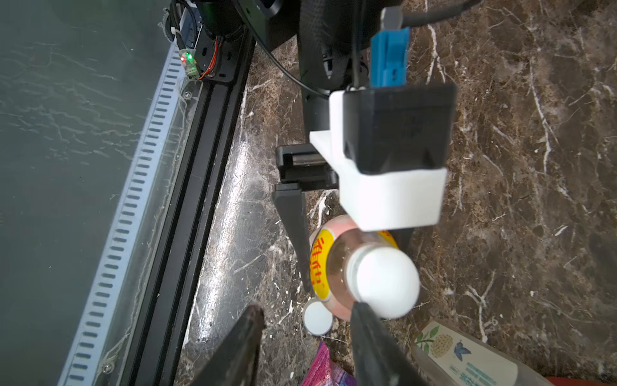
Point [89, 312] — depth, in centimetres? That's 27.6cm.
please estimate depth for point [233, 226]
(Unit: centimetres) Estimated at 30.8cm.
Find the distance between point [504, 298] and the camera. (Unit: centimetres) I'd say 30.3cm.
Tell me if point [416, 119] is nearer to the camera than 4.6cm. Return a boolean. false
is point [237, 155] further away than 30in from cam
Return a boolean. false
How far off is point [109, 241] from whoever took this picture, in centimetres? Somewhere near 29.5cm.
